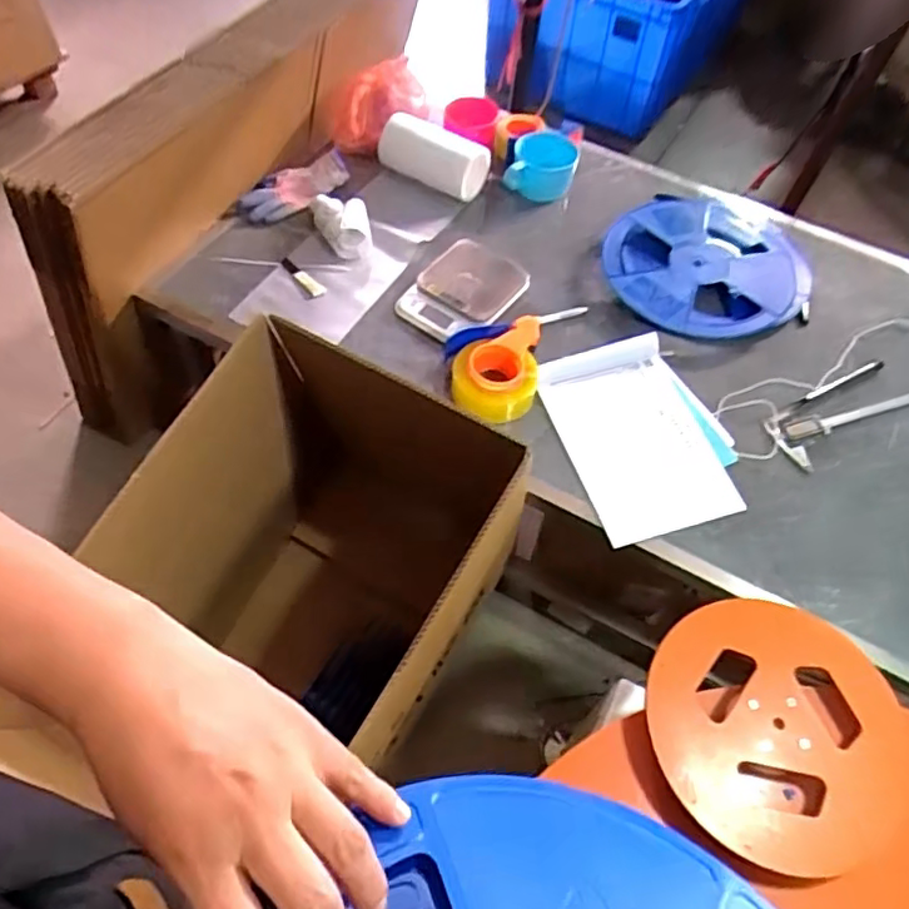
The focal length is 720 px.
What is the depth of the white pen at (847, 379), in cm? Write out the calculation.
Edge pixels: (801, 400), (883, 362)
Physical span across the line of sight ≈ 14.2 cm
Apparent span = √((883 − 801)² + (400 − 362)²) = 90 px
Depth = focal length × physical span ÷ apparent span = 720 × 14.2 ÷ 90 = 113.6 cm
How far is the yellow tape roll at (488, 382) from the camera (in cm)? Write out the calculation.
Edge pixels: (450, 382), (537, 382)
Physical span across the line of sight ≈ 13.1 cm
Apparent span = 537 − 450 = 87 px
Depth = focal length × physical span ÷ apparent span = 720 × 13.1 ÷ 87 = 108.4 cm
